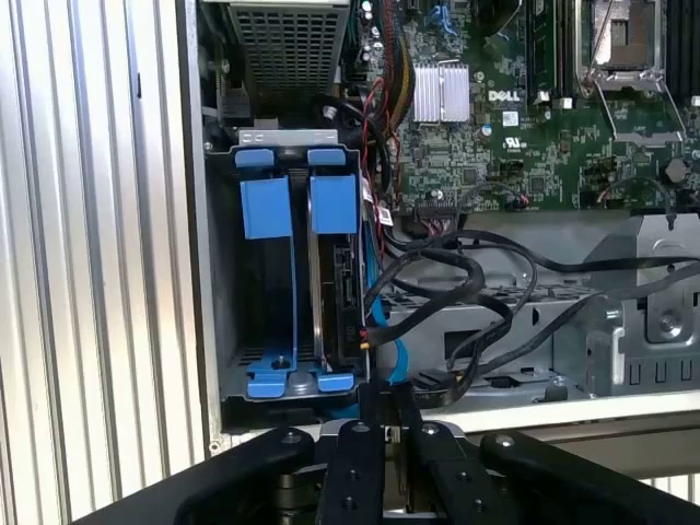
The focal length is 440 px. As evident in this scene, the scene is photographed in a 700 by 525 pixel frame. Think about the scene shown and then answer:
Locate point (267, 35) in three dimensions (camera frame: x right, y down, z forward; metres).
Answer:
(-0.039, -0.112, 0.206)

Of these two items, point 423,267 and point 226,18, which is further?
point 423,267

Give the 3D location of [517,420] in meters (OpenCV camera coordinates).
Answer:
(0.079, 0.071, 0.202)

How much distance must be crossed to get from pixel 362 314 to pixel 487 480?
0.129 m

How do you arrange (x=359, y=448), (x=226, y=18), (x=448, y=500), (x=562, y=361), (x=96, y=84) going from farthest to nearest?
(x=96, y=84), (x=562, y=361), (x=226, y=18), (x=359, y=448), (x=448, y=500)

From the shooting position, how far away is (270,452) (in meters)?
0.095

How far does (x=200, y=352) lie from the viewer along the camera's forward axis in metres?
0.185

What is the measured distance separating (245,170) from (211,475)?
0.453 feet

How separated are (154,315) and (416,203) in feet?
0.738

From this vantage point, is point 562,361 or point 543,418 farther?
point 562,361

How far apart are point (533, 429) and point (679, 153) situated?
0.307 metres

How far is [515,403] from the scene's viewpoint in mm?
217

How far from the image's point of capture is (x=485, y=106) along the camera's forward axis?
0.343m

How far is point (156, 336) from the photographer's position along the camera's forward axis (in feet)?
1.129

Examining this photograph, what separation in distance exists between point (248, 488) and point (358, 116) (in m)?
0.219

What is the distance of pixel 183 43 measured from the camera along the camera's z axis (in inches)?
6.90

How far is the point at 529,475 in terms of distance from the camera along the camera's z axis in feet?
0.289

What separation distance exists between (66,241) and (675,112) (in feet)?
1.642

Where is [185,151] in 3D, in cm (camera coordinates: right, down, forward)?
(-7.0, -5.0, 18.4)

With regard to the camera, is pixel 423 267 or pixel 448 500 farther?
pixel 423 267

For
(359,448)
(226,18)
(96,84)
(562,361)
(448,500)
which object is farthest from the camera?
(96,84)

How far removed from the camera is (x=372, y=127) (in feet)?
0.873

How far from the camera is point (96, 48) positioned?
1.078ft
